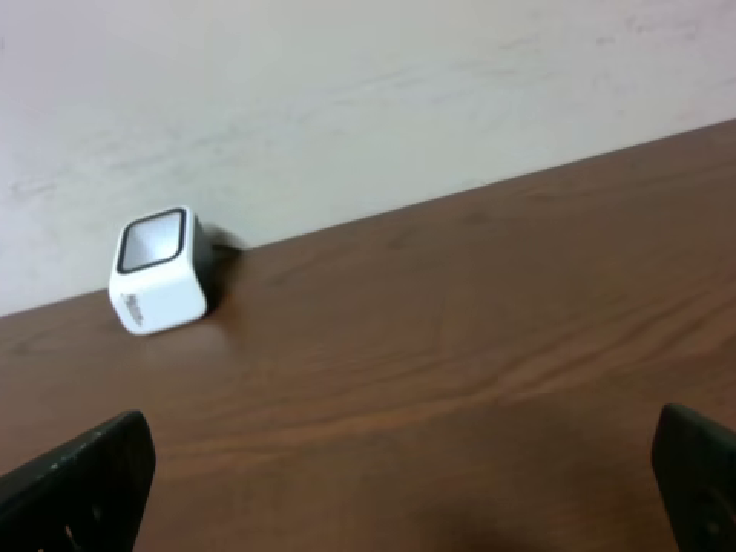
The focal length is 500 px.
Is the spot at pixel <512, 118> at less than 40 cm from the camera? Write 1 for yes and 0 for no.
0
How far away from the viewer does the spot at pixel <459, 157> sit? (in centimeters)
57.0 cm
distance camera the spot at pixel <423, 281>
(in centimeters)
45.3 cm
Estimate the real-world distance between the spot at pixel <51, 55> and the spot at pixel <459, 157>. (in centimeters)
43.8 cm
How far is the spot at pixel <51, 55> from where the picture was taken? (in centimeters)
51.7 cm
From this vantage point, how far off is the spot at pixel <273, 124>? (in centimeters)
55.1 cm
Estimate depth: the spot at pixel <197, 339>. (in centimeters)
48.7 cm
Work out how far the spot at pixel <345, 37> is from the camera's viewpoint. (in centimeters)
50.7 cm
